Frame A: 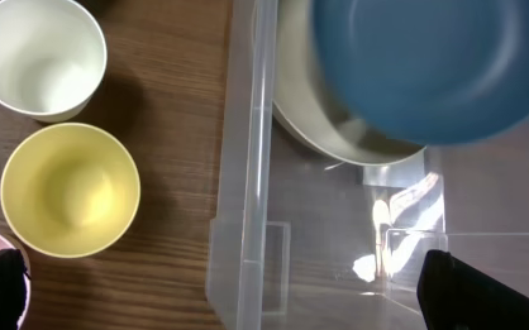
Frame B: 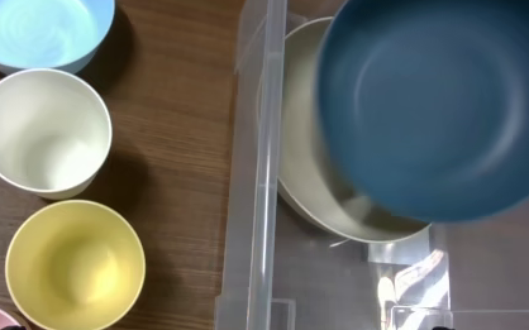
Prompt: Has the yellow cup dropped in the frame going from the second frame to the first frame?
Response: no

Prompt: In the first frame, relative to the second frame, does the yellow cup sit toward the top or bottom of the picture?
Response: top

